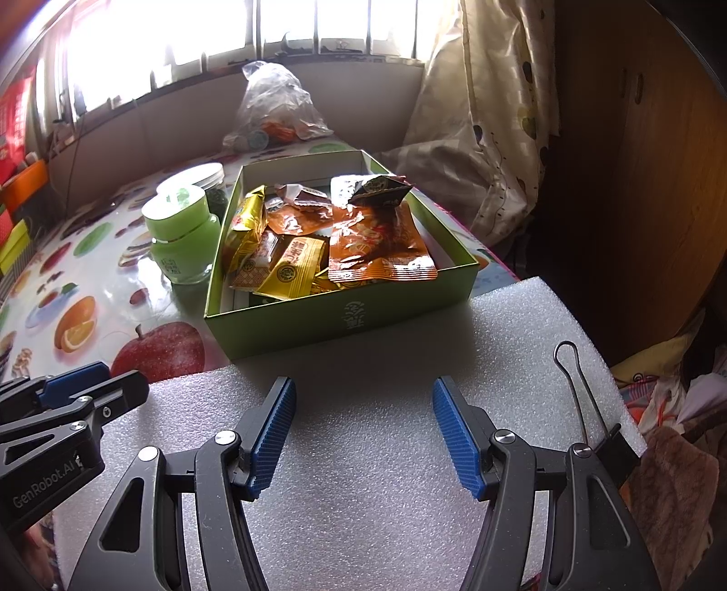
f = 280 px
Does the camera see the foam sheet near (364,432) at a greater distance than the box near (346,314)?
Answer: Nope.
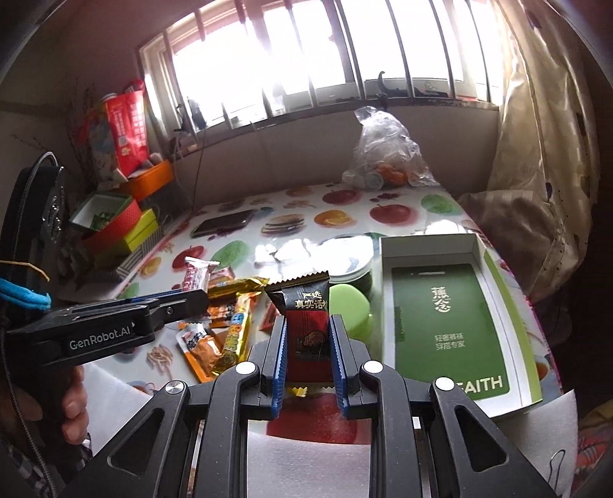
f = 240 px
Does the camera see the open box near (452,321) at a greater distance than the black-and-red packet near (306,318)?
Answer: Yep.
